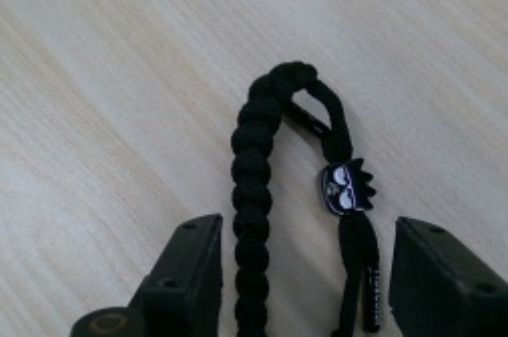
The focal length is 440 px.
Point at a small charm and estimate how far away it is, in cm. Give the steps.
Pixel: (346, 191)
Endpoints: (321, 193), (368, 182)
Size in the image = √((368 - 321)² + (193 - 182)²) = 48 px
Physical size ≈ 1.3 cm
Depth = focal length · physical size / size in the image = 440 · 1.3 / 48 = 11.9 cm
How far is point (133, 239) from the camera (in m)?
0.12
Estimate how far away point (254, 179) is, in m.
0.11
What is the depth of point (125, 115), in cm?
12.7
